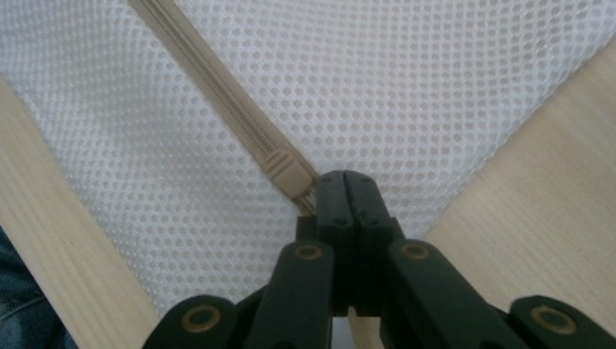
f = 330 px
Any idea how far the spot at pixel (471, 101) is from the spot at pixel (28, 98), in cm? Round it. 16 centimetres.
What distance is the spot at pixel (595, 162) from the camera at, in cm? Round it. 12 centimetres.
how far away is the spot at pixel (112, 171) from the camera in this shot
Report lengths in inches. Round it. 4 inches.
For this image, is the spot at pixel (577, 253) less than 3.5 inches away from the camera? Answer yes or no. No.
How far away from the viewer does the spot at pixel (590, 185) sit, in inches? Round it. 5 inches.
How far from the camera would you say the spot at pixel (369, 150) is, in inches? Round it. 4 inches.
